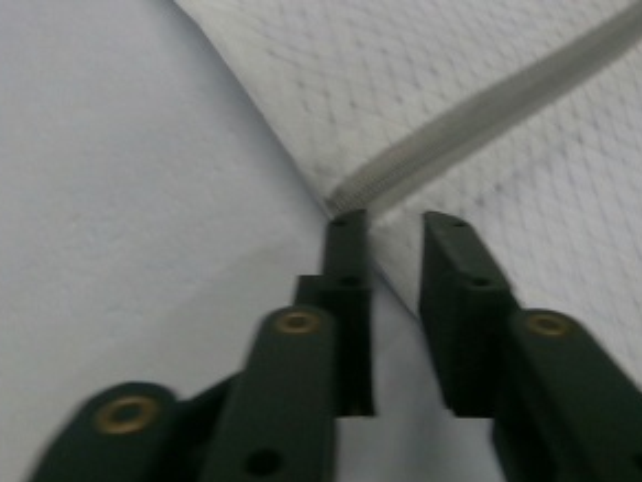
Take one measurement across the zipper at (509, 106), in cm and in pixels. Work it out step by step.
Real size ≈ 1.3 cm
Edges: (495, 84), (520, 123)
Size in the image = √((520 - 495)² + (123 - 84)²) = 46 px
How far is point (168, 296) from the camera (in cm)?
11.6
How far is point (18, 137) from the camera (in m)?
0.127
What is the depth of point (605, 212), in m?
0.121
